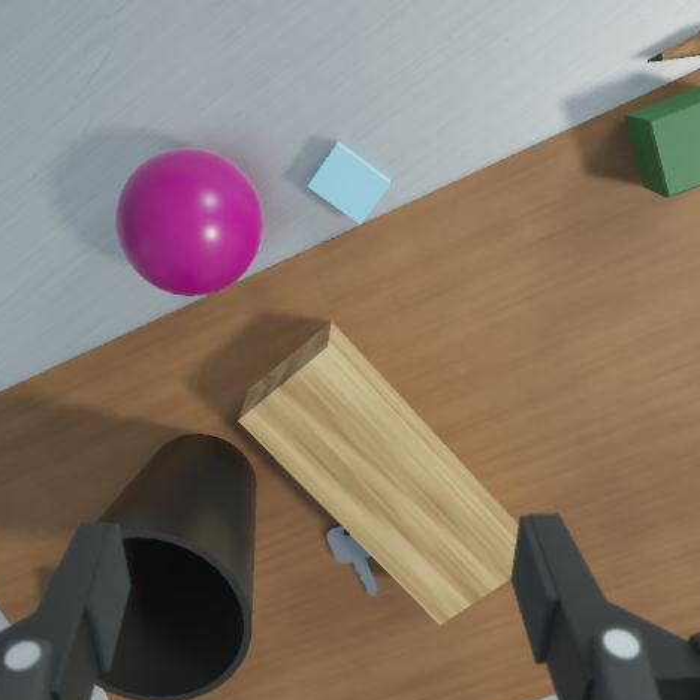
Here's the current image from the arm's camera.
Q: does the gripper's pointing line pass within 2.9 cm of the ball
Yes or no?
A: no
Q: What vertical jog, in the gripper frame, puts the fingertips in line with the cup near (174, 584) in cm?
A: 16 cm down
Q: Is the key still farther away than 10 cm along the line the tool tip is pointing? Yes or no?
A: yes
